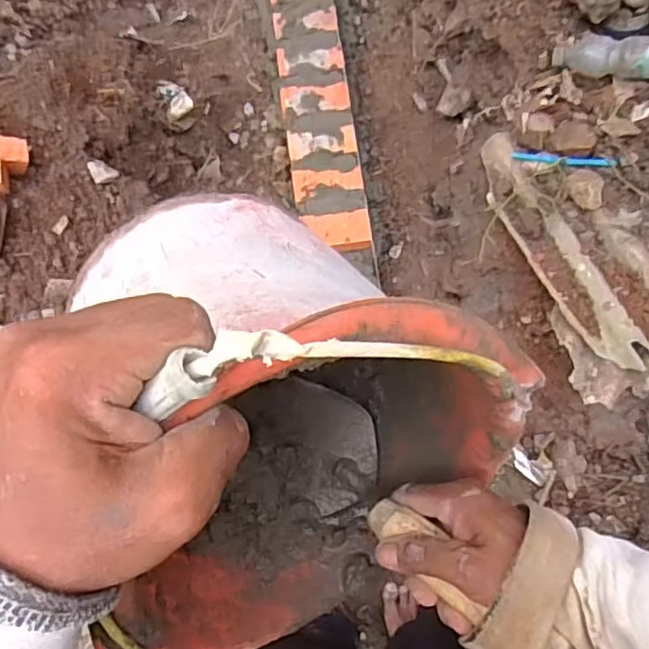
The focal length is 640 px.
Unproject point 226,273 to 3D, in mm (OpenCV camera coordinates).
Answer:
(-46, -23, 301)

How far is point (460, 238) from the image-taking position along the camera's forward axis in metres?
1.274

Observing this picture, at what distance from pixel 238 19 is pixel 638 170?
102.7 cm

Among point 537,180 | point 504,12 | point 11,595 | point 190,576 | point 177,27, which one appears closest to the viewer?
point 11,595

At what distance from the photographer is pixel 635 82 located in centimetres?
109.6

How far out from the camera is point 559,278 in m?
1.034

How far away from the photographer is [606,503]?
1.094m

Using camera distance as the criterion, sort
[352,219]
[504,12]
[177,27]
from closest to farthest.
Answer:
[504,12] → [352,219] → [177,27]

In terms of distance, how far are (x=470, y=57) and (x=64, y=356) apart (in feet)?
4.272

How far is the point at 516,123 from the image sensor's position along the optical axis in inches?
46.25

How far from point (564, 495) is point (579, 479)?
0.040 meters

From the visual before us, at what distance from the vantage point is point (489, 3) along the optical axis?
49.38 inches

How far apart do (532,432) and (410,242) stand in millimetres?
502

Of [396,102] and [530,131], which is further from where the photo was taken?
[396,102]

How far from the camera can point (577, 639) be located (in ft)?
1.162

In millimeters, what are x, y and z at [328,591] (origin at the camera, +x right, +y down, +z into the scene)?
(3, 195, 456)

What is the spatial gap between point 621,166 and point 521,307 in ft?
0.917

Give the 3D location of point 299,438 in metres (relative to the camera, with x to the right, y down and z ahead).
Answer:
(-0.019, 0.087, 0.485)

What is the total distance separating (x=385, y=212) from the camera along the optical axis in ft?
4.763

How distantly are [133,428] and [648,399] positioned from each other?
1.075 m

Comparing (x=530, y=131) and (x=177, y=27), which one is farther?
(x=177, y=27)

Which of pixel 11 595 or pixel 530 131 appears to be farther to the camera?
pixel 530 131

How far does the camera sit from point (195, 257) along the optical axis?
321 mm
